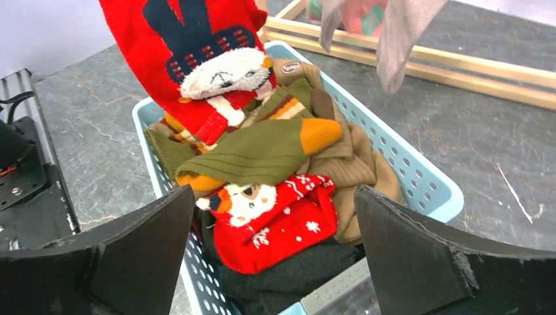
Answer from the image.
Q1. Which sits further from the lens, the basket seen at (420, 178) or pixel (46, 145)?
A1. pixel (46, 145)

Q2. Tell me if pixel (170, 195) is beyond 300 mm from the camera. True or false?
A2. false

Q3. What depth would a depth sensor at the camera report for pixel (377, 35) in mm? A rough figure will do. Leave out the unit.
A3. 409

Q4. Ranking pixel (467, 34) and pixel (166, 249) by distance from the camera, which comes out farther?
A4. pixel (467, 34)

